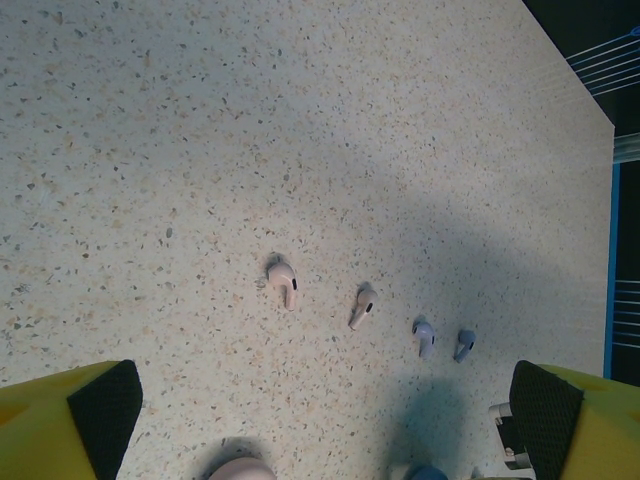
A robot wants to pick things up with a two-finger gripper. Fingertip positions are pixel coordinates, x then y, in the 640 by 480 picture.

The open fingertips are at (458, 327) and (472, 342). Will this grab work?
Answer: Yes

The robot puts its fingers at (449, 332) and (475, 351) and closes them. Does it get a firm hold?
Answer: Yes

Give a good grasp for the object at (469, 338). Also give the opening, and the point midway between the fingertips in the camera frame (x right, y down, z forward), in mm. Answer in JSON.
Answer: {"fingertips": [[451, 335], [472, 352]], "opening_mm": 42, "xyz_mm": [137, 100, 372]}

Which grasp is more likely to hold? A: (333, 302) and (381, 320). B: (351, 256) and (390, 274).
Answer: A

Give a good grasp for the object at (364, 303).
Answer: [[346, 298], [371, 317]]

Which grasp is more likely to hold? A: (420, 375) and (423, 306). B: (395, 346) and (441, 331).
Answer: B

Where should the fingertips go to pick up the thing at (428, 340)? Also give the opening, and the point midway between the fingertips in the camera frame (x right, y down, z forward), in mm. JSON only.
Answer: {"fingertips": [[405, 350], [435, 320]], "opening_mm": 45, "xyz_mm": [87, 82, 334]}

